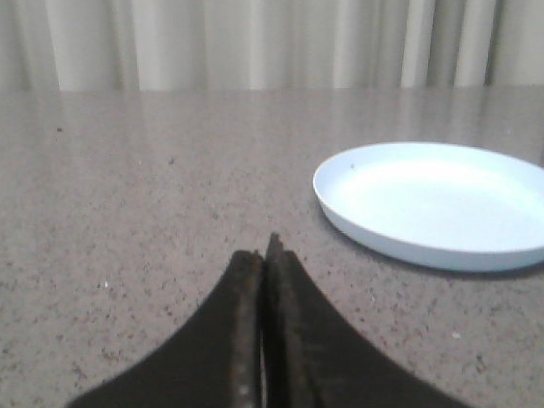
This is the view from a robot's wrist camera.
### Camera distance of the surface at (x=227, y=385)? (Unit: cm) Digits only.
6.5

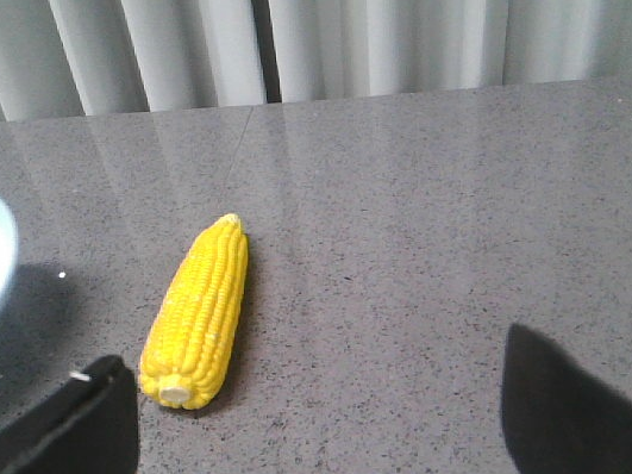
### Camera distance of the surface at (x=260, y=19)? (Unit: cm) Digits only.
70.7

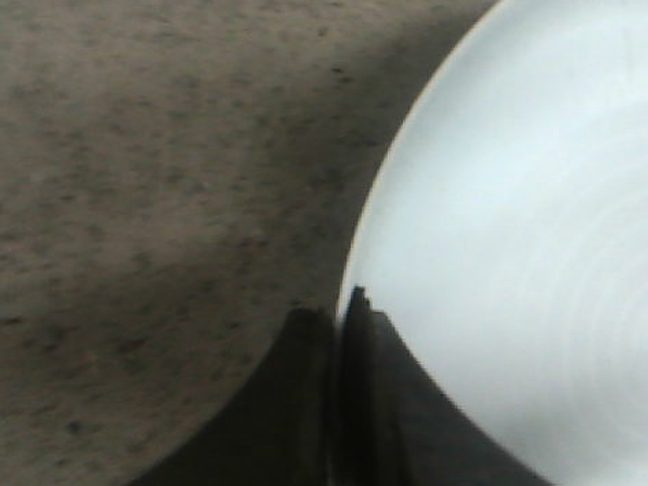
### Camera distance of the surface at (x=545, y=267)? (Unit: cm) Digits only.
17.8

